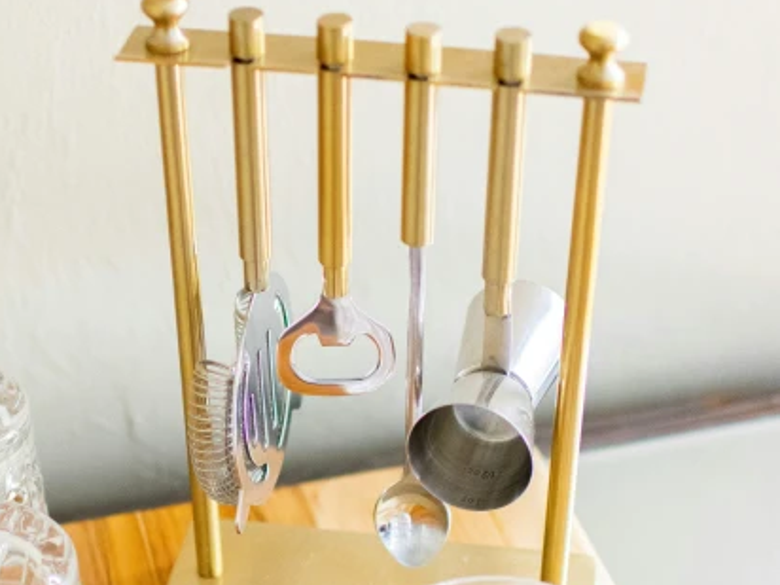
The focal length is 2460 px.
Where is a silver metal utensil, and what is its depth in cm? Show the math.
Position in the image: (409, 496)
Opposite edges: (409, 565), (421, 23)
Span in pixels = sqrt((421 - 409)^2 + (565 - 23)^2) = 542 px
Real span ≈ 19.2 cm
Depth = focal length * real span / span in pixels = 2460 * 19.2 / 542 = 87.1 cm
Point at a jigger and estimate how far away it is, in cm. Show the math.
Position in the image: (495, 334)
Opposite edges: (479, 508), (525, 31)
Span in pixels = sqrt((525 - 479)^2 + (508 - 31)^2) = 479 px
Real span ≈ 17.0 cm
Depth = focal length * real span / span in pixels = 2460 * 17.0 / 479 = 87.3 cm
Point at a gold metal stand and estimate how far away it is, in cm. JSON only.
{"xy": [334, 568], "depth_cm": 96.0}
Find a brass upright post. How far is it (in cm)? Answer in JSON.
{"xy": [182, 239], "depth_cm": 87.8}
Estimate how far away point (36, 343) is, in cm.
109.7
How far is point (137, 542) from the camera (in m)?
1.032
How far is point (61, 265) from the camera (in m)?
1.073
